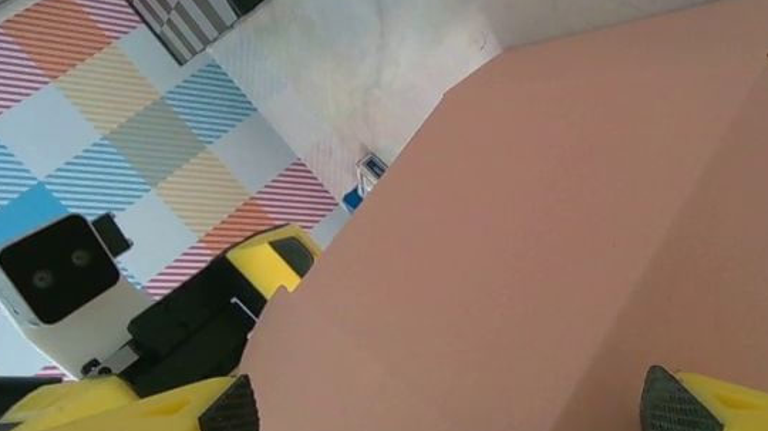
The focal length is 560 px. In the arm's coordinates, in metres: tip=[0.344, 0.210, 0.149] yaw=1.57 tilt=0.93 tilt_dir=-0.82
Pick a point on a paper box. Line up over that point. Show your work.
Paper box: pixel (627, 198)
Where the gripper would land: (702, 126)
Offset right in the image ≈ -0.003 m
Offset up in the image ≈ -0.010 m
Image right, in the arm's axes = (cos(yaw), sin(yaw)) = (cos(1.57), sin(1.57)) = (0.001, 1.000)
Image up, in the arm's axes = (-sin(yaw), cos(yaw)) = (-1.000, 0.001)
Move = offset right * image right + offset up * image up = -0.003 * (0.001, 1.000) + (-0.010) * (-1.000, 0.001) = (0.010, -0.003) m
Target = tip + move = (0.344, 0.210) + (0.010, -0.003) = (0.354, 0.207) m
Distance to move = sqrt(0.010^2 + (-0.003)^2) = 0.010 m
Lined up before moving (within 0.02 m)? 0.010 < 0.02, so yes
